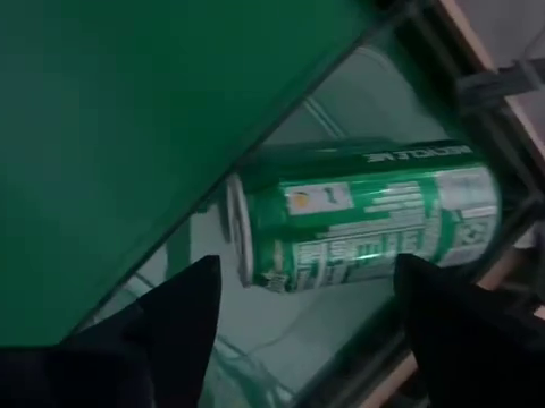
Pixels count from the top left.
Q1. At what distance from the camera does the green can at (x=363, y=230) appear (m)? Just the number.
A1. 0.15

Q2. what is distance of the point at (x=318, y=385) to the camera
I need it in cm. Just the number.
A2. 24

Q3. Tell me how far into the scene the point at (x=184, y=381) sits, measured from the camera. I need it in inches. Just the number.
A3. 3

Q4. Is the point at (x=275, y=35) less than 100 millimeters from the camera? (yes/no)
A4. No

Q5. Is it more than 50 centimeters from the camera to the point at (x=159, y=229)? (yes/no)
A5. No

